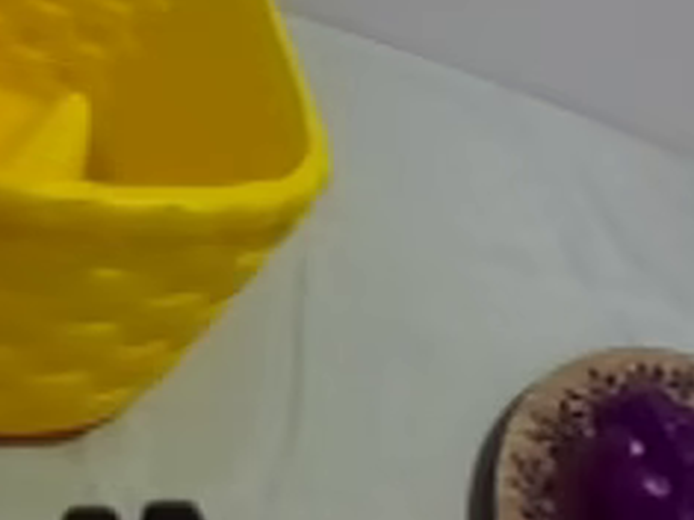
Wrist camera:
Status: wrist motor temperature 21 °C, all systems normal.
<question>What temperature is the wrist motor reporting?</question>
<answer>The wrist motor is reporting 21 °C.</answer>
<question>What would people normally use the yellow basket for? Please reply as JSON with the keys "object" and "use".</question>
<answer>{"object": "yellow basket", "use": "holding or carrying small items"}</answer>
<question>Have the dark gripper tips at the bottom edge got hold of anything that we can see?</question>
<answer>No, nothing can be seen held between the gripper tips.</answer>
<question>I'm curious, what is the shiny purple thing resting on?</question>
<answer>The shiny purple thing is on a round, tan item with dark speckles.</answer>
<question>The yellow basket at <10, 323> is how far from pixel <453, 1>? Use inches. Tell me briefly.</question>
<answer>From pixel <453, 1> to the yellow basket at <10, 323> it is 18.7 in.</answer>
